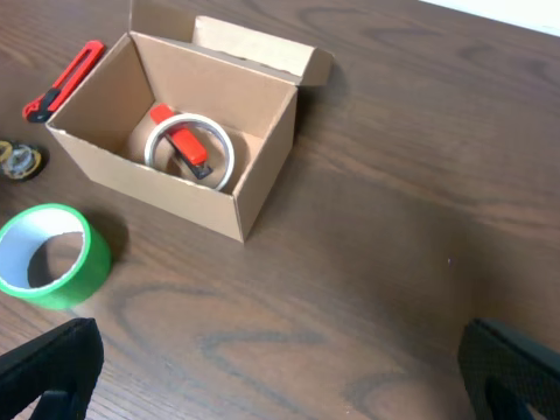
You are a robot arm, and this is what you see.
Tell me the width of the green roll in the real world. In cm, please. Number only.
Answer:
10.0
Distance of the green roll from the lens? In cm, please. Number only.
Answer:
37.1
